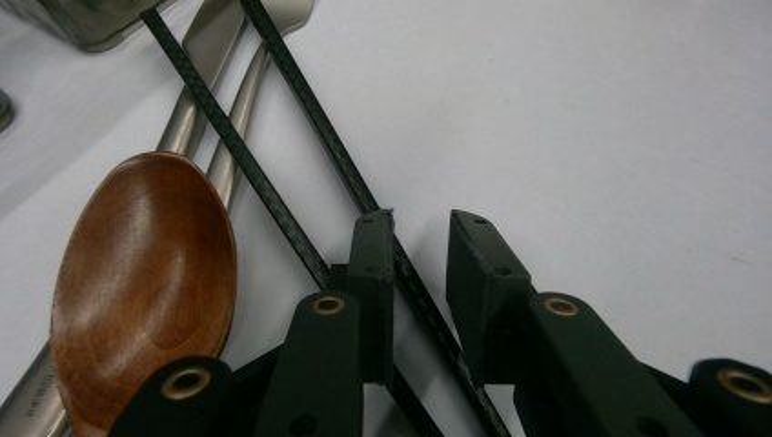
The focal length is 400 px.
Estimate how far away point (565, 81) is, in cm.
15.5
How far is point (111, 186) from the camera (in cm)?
10.1
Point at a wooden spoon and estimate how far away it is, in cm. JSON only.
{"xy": [141, 274], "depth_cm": 9.8}
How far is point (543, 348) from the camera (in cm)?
6.1
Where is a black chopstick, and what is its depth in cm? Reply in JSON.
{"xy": [428, 304], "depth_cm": 9.5}
